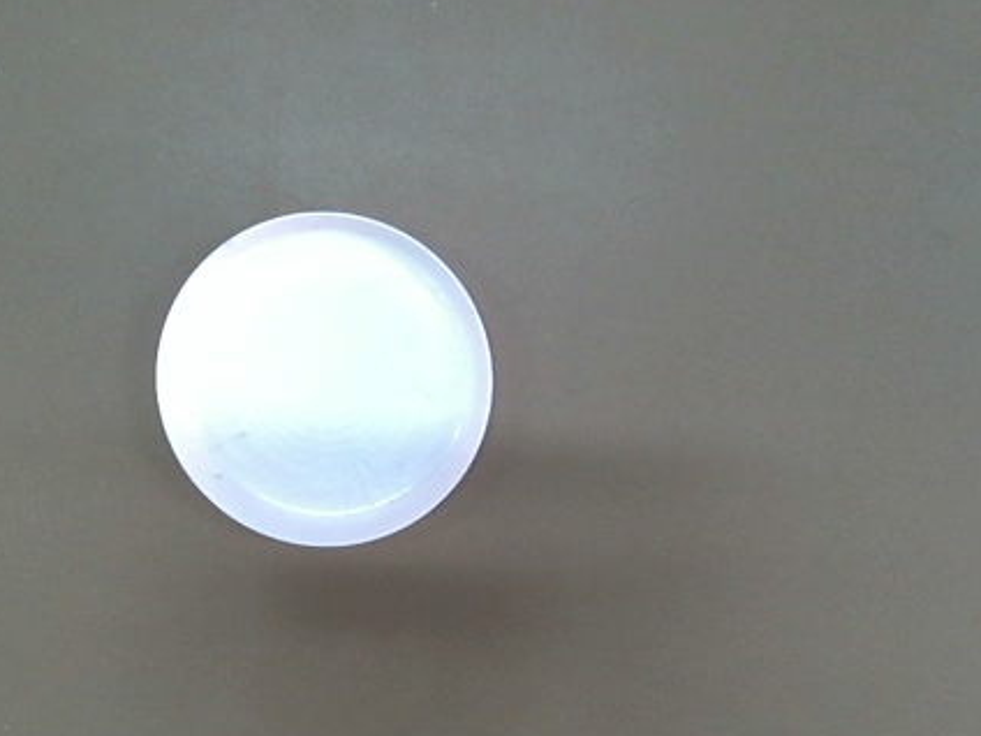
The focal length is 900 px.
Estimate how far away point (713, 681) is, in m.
0.542
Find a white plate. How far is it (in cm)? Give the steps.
Pixel: (325, 352)
Opposite edges: (158, 379), (491, 379)
Size in pixels = 491 - 158 = 333 px
Actual size ≈ 18.5 cm
Depth = focal length * actual size / size in pixels = 900 * 18.5 / 333 = 50.0 cm
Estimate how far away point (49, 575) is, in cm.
53.4
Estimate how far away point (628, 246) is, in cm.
49.5
